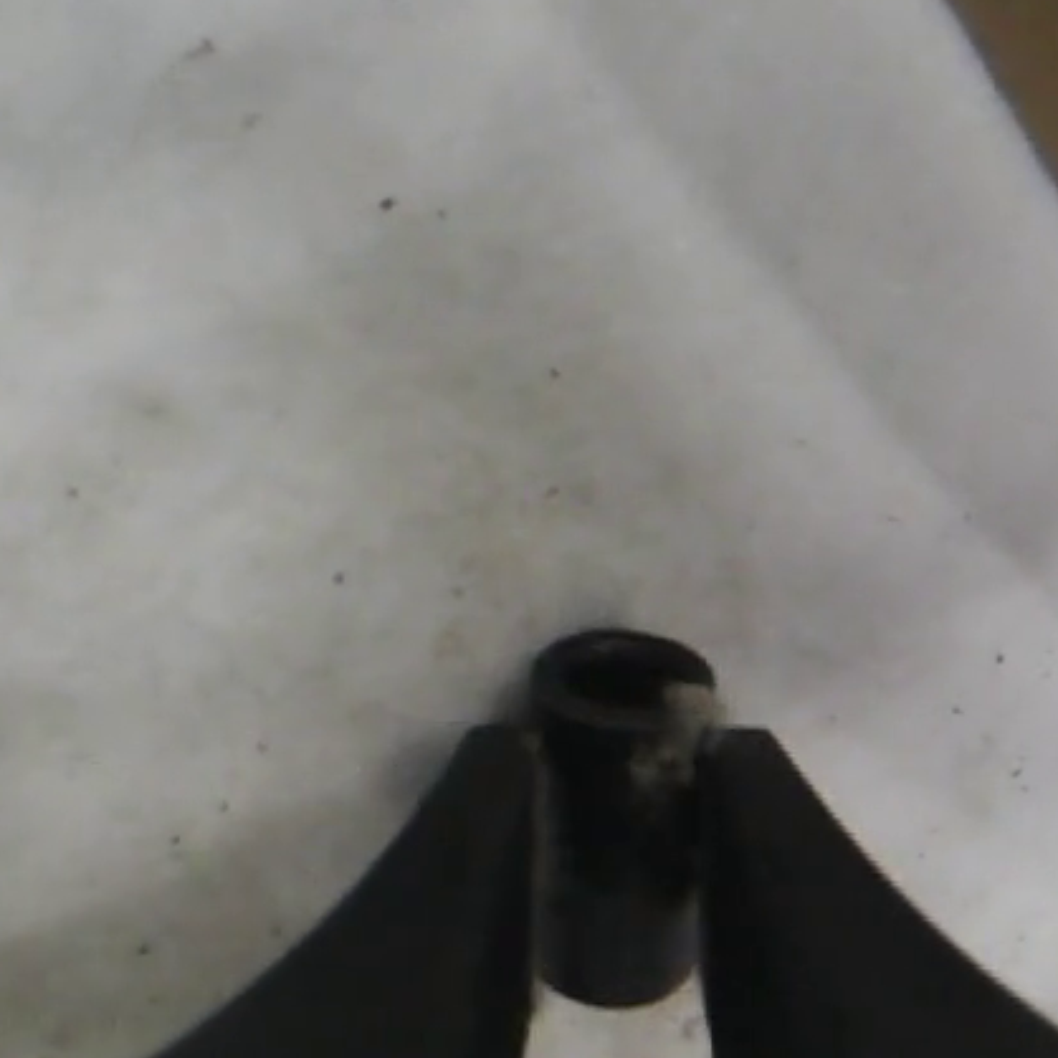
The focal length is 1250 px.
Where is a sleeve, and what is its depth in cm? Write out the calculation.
Pixel: (621, 859)
Opposite edges: (623, 628), (623, 1006)
Apparent size = 1006 − 628 = 378 px
Physical size ≈ 3.5 cm
Depth = focal length × physical size / apparent size = 1250 × 3.5 / 378 = 11.6 cm
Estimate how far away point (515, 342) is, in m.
0.110
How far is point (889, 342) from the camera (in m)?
0.128
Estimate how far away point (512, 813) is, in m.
0.098
